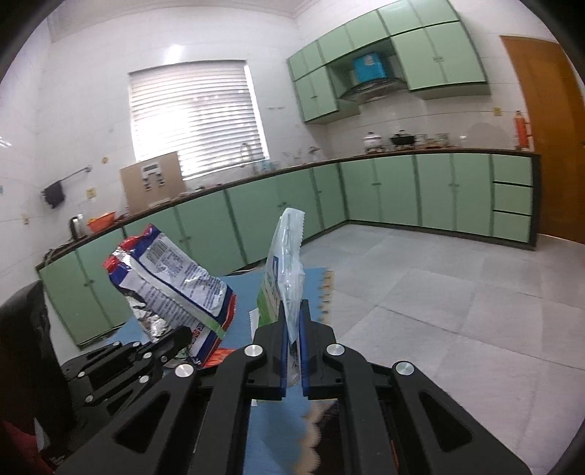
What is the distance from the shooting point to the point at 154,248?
0.16 meters

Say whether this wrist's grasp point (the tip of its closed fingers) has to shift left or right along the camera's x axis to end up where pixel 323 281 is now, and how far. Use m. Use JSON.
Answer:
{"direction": "right", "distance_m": 0.067}

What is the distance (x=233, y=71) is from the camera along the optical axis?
1.99 meters

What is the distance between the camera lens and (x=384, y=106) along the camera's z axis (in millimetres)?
2105

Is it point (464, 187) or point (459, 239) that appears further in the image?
point (459, 239)

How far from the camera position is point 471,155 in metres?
1.23

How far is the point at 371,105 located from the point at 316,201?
1465 mm

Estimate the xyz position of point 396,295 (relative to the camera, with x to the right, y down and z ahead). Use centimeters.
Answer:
(59.8, 26.4, 118.1)

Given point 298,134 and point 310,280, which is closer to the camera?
point 310,280

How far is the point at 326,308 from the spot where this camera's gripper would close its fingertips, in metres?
0.30

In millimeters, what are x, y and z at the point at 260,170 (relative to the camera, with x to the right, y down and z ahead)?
(-365, -878, 2397)

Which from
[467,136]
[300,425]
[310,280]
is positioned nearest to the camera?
[300,425]

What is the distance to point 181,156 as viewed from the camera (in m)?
1.90

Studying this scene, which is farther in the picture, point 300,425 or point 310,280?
point 310,280

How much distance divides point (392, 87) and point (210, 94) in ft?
6.38

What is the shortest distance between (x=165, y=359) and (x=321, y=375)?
0.12 metres

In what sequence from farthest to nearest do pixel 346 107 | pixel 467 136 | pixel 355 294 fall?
pixel 346 107 > pixel 467 136 > pixel 355 294

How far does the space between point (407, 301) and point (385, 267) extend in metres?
0.43

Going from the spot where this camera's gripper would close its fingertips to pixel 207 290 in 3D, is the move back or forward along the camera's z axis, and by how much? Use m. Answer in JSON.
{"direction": "forward", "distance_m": 0.052}

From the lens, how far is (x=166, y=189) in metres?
1.60

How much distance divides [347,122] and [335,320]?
102.49 inches

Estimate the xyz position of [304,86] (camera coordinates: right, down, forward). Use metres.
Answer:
(0.142, -2.118, 2.363)

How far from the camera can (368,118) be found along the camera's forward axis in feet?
7.70

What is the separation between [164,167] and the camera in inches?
61.40

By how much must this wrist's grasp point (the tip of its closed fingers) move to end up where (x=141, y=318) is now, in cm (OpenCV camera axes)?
(-11.3, 1.5, 0.3)

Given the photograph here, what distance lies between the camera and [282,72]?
235.0 centimetres

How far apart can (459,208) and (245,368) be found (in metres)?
2.06
